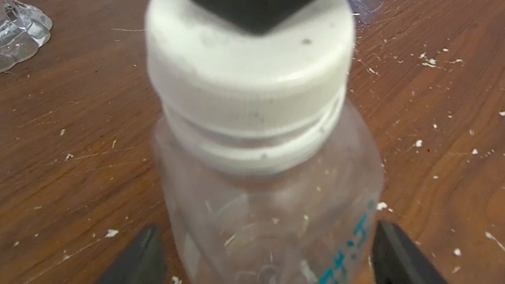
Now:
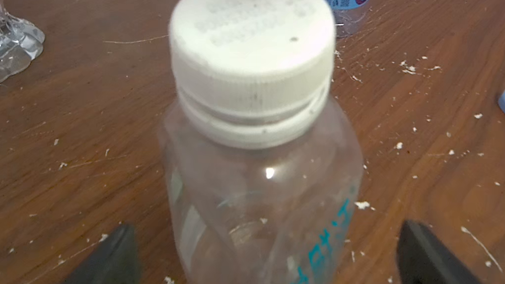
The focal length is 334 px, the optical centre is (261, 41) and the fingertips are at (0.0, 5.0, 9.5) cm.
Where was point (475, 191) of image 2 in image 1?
[501, 194]
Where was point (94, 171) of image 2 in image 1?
[100, 163]
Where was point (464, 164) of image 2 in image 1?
[488, 164]
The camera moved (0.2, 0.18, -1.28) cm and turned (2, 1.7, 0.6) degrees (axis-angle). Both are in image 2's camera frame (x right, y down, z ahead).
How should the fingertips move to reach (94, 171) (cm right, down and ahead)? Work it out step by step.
In image 1: (100, 163)
Lens distortion: small
Without the rotation = (100, 163) rotated by (-2, -1.7, -0.6) degrees = (87, 180)
Disparity in y = 180 − 171 = 9 px, too small to triangulate
Depth ≈ 23.4 cm
Right of the camera ≈ -11.7 cm
Down from the camera ≈ 8.4 cm
From the fingertips = (right, down, depth) − fingertips = (-11.7, 8.4, 23.4) − (0.0, 5.0, 9.5) = (-11.7, 3.4, 13.9) cm
Is that point where the fingertips would close? no
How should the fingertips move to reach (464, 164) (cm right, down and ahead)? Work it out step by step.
In image 1: (488, 164)
Lens distortion: small
Without the rotation = (488, 164) rotated by (-2, -1.7, -0.6) degrees = (478, 173)
Disparity in x = 478 − 464 = 14 px
Pixels from centre = 478 − 261 = 217 px
Depth = (focal length × move right − pixels from centre × move ahead) / disparity = (334 × 0.2 − 217 × (-1.28)) / 14 = (66.8 − (-277.76)) / 14 = 344.56 / 14 = 24.6 cm
Right of the camera ≈ 14.9 cm
Down from the camera ≈ 8.4 cm
From the fingertips = (right, down, depth) − fingertips = (14.9, 8.4, 24.6) − (0.0, 5.0, 9.5) = (14.9, 3.4, 15.1) cm
Is that point where the fingertips would close? no
